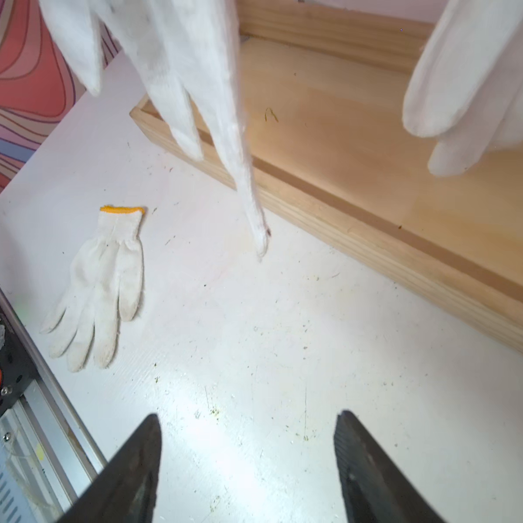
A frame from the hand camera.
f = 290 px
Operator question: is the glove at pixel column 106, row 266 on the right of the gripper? No
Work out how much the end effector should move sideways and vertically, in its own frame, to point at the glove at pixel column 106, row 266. Left: 19.7 centimeters, down: 9.4 centimeters
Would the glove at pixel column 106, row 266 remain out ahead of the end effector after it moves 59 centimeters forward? No
